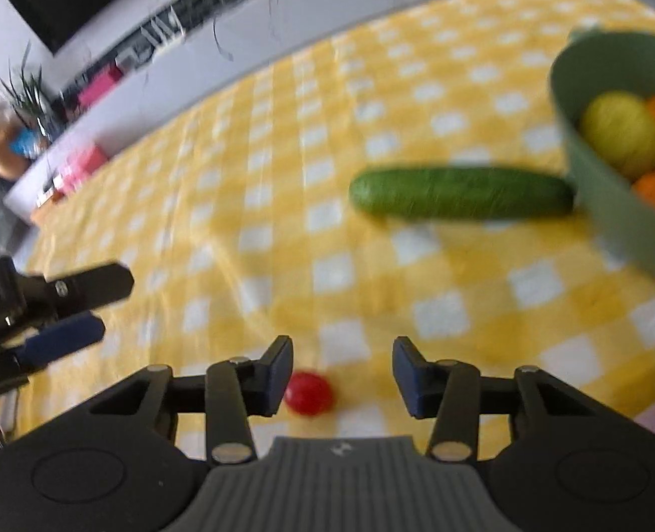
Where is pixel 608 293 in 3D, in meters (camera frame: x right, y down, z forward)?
(0.163, 0.018, 0.174)

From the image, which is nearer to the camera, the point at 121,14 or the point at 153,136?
the point at 153,136

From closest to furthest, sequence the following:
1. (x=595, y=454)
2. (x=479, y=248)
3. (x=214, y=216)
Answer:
(x=595, y=454) < (x=479, y=248) < (x=214, y=216)

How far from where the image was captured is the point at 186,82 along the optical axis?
60.64 inches

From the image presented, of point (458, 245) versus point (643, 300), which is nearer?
point (643, 300)

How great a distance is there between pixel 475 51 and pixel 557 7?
0.174 metres

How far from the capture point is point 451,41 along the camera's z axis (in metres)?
0.368

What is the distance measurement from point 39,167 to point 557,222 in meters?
2.533

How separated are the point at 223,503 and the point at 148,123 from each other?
201.5 centimetres

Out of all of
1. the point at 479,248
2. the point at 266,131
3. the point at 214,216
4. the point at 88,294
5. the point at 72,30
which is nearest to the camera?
the point at 88,294

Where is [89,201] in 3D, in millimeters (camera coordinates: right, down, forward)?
(-414, -109, 554)

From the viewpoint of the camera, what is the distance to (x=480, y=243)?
22.8 centimetres

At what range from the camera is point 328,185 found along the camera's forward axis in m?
0.316

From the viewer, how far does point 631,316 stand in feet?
0.528

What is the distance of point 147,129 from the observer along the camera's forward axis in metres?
1.705

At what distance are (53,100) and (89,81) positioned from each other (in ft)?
0.992

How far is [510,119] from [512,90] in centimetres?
4.5

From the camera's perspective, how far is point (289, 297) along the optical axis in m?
0.269

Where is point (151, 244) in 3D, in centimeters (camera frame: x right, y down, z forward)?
(-19.6, -2.3, 38.7)

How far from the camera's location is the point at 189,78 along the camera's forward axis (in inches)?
60.18

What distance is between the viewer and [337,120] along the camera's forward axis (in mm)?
361

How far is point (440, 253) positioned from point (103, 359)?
1.086 ft

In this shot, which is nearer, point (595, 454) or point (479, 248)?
point (595, 454)
